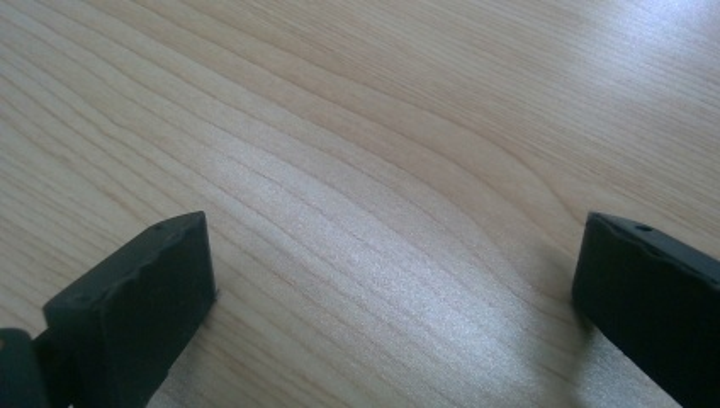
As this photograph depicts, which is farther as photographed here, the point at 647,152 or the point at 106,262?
the point at 647,152

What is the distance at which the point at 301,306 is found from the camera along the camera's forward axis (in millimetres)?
96

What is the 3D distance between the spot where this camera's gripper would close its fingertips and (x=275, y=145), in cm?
4.4

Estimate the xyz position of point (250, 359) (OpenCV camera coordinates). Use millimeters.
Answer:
(-27, 38, 90)

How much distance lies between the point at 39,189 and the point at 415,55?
12.9 centimetres

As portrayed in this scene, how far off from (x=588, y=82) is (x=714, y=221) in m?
0.057

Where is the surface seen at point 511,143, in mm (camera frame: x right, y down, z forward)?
(49, -19, 118)

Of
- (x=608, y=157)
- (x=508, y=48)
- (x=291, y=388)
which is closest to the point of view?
(x=291, y=388)

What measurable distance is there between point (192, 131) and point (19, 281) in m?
0.062

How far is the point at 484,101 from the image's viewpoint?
4.93 inches

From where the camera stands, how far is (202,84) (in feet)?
0.423

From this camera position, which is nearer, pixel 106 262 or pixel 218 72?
pixel 106 262

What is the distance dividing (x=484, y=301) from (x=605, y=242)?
0.033 m

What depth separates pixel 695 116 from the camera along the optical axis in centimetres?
12.2

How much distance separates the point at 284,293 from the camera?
0.097m

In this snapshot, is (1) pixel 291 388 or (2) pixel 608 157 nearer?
(1) pixel 291 388

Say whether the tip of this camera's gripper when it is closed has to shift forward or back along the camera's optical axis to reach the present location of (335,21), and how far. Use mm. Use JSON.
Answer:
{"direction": "forward", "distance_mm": 31}

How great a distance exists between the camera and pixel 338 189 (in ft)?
0.362

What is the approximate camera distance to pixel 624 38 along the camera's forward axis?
138mm

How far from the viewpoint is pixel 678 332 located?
0.204 ft

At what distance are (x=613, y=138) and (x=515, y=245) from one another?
0.053 meters

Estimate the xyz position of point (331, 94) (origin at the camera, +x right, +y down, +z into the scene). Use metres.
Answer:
(-0.009, -0.037, 0.127)

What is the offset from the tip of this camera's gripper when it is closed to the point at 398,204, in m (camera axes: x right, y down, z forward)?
(0.003, -0.006, -0.004)

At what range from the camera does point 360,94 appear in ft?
0.415

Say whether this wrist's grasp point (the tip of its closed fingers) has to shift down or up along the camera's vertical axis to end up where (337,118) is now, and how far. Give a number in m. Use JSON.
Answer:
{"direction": "up", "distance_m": 0.035}

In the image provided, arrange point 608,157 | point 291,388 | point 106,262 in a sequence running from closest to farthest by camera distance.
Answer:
point 106,262
point 291,388
point 608,157
